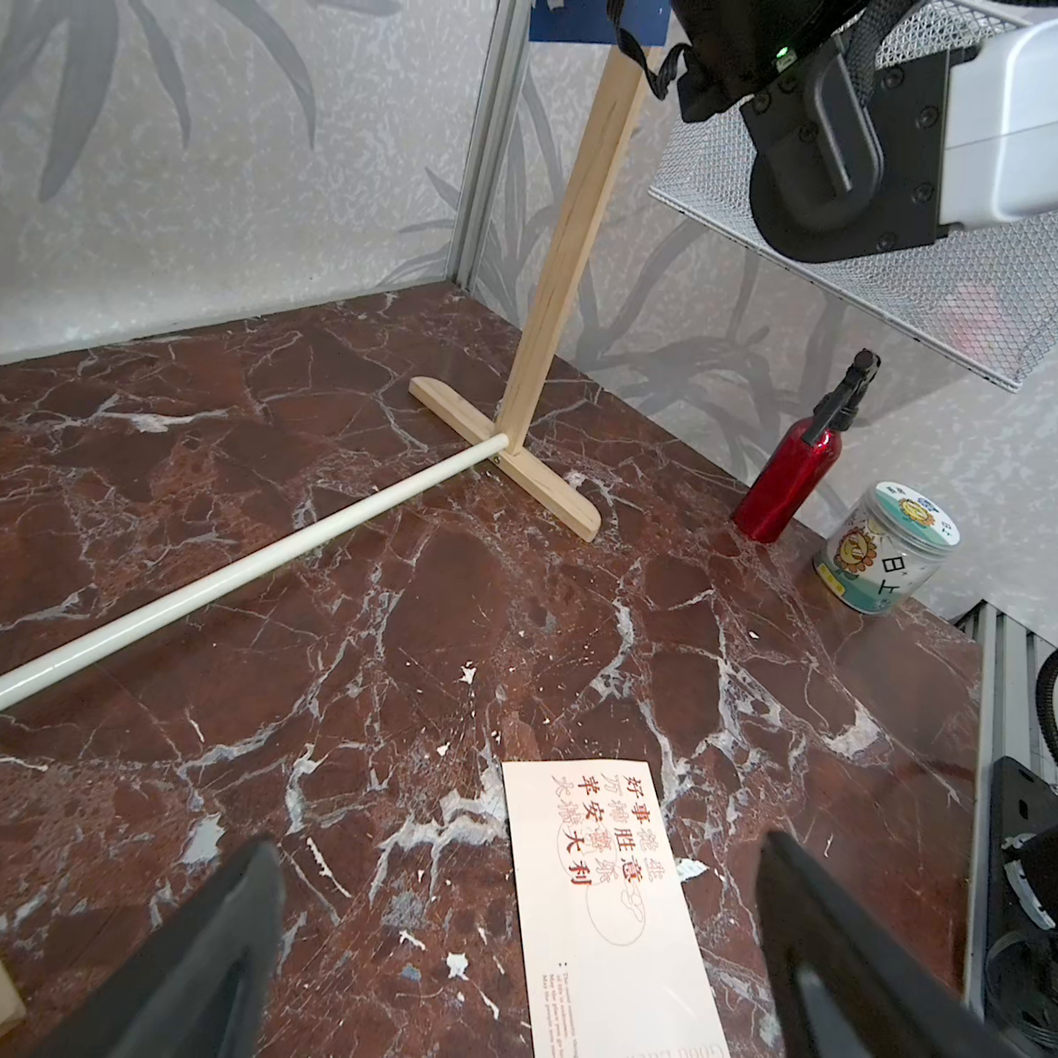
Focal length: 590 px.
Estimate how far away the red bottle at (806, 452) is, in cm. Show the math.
Real span ≈ 18.7 cm
Endpoints: (745, 534), (878, 357)
Apparent span = sqrt((878 - 745)^2 + (534 - 357)^2) = 221 px
Depth = focal length * real span / apparent span = 590 * 18.7 / 221 = 49.9 cm
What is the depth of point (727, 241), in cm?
64.0
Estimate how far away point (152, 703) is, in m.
0.302
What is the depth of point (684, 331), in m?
0.703
